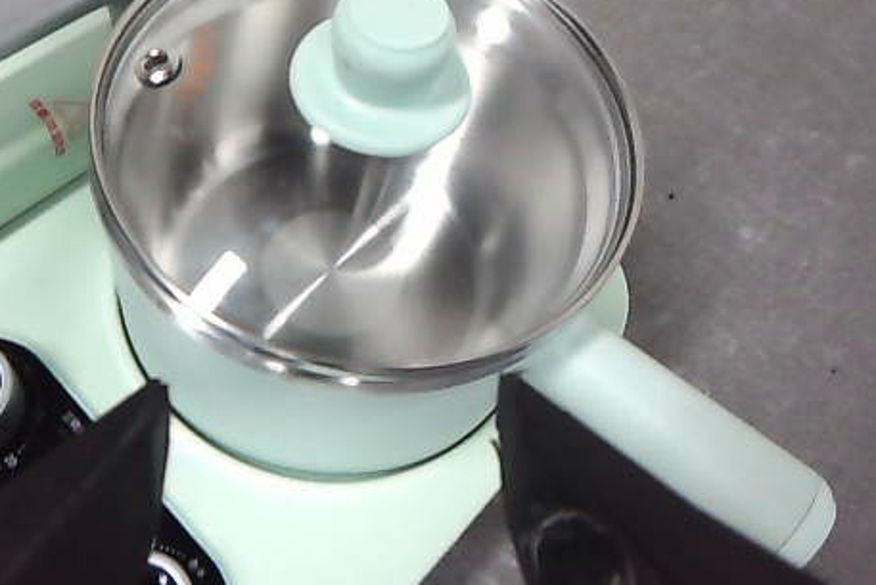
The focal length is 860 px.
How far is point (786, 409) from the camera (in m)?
0.372
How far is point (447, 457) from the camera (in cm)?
28.8
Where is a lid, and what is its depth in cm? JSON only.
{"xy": [365, 125], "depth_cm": 22.1}
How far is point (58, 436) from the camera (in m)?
0.277
